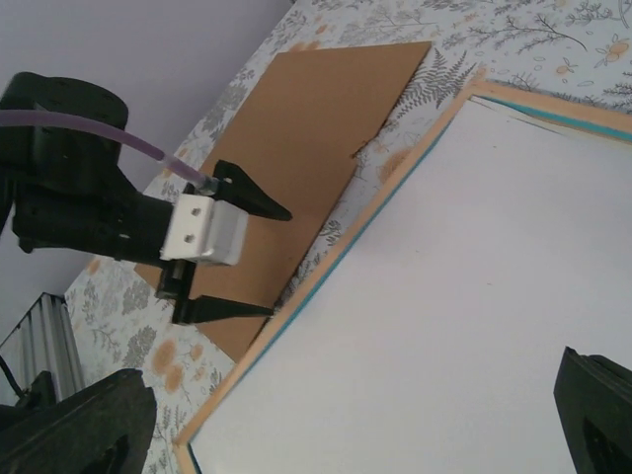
Input: What depth does the camera see the spot at pixel [450, 216] at?
Output: 0.348m
Input: How long would a straight line from the spot at pixel [450, 216] to the spot at pixel [344, 107] be?
Output: 0.232m
Input: How far from the camera would you say the spot at pixel [344, 107] is?
Output: 0.516m
Input: What is the direct line distance between the spot at pixel [564, 163] and the spot at pixel [23, 354]?
Output: 0.831m
Input: the depth at the spot at pixel [132, 137]?
Output: 0.283m
Input: Would you say the spot at pixel [56, 394] or the spot at pixel [564, 163] is farther from the camera?
Output: the spot at pixel [56, 394]
Input: How far is the spot at pixel [130, 337] from me, looking through this camera?
Output: 0.561m
